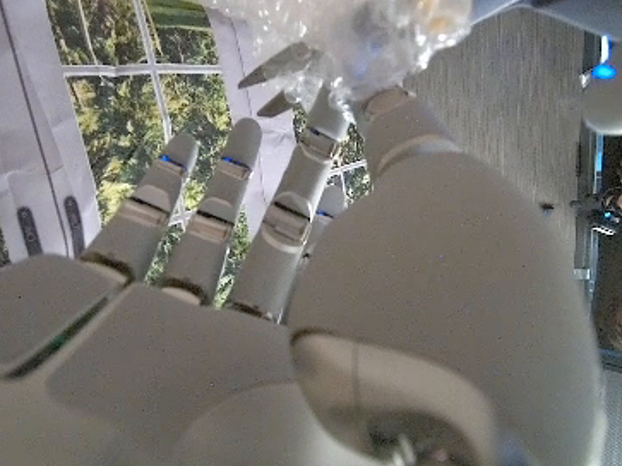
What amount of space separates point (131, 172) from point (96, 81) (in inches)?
4.38

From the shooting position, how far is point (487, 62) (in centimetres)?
168.2

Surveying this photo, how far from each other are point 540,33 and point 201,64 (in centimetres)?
153.5

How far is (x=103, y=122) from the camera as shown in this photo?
478 millimetres

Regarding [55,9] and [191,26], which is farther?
[191,26]

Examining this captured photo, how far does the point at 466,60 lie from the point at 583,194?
2.403 feet

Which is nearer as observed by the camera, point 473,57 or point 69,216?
point 69,216

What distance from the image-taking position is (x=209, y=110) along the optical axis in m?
0.589

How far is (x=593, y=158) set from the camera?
155.1cm

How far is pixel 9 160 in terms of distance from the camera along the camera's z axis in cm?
41.1

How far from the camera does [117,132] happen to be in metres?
0.490

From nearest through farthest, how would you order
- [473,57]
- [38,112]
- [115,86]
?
[38,112], [115,86], [473,57]

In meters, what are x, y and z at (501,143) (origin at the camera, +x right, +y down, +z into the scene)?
(0.879, -0.388, 1.768)

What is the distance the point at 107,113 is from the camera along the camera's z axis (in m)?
0.480

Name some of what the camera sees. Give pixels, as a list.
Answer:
- film (391, 24)

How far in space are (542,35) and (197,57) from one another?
1539mm

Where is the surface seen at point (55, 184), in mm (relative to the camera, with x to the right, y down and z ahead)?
(-301, -54, 441)

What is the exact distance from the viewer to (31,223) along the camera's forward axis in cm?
42.6
